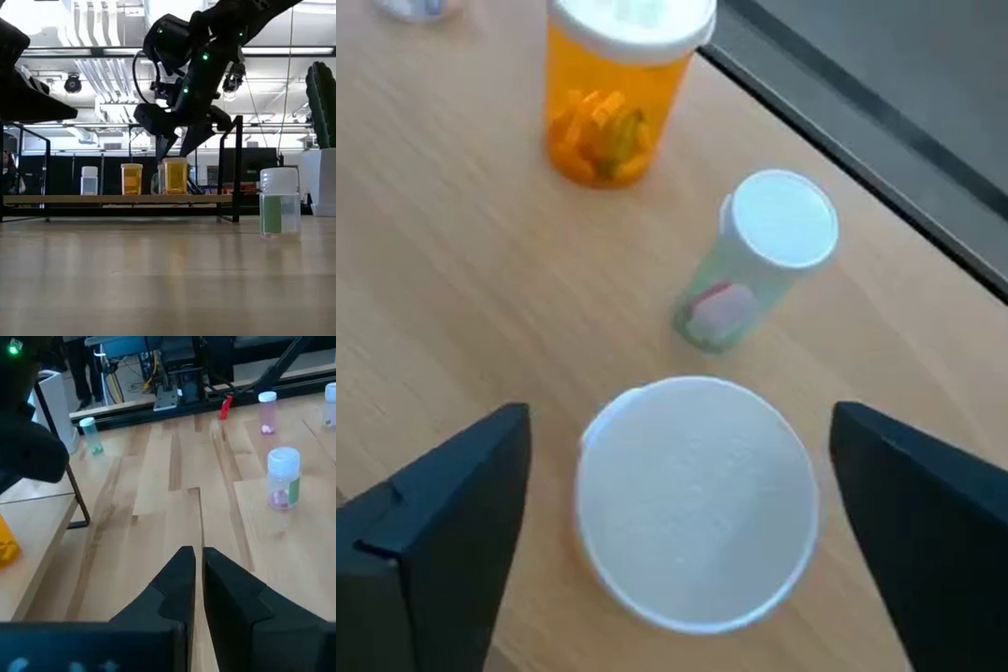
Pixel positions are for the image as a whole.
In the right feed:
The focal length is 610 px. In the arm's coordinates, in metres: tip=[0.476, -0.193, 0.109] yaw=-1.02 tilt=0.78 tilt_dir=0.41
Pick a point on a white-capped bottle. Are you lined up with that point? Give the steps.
White-capped bottle: pixel (697, 493)
Spot straight below the gripper: (694, 441)
Offset right in the picture ≈ 0.000 m
Offset up in the picture ≈ -0.009 m
Picture right, in the arm's axes = (cos(yaw), sin(yaw)) = (cos(-1.02), sin(-1.02)) = (0.523, -0.852)
Picture up, in the arm's axes = (-sin(yaw), cos(yaw)) = (0.852, 0.523)
Move = offset right × picture right + offset up × picture up = 0.000 × (0.523, -0.852) + (-0.009) × (0.852, 0.523) = (-0.008, -0.005) m
Goal = tip + move = (0.476, -0.193) + (-0.008, -0.005) = (0.468, -0.198) m
Length of the move = √((-0.008)² + (-0.005)²) = 0.009 m
Lined up (within 0.02 m)? 0.009 < 0.02, so yes
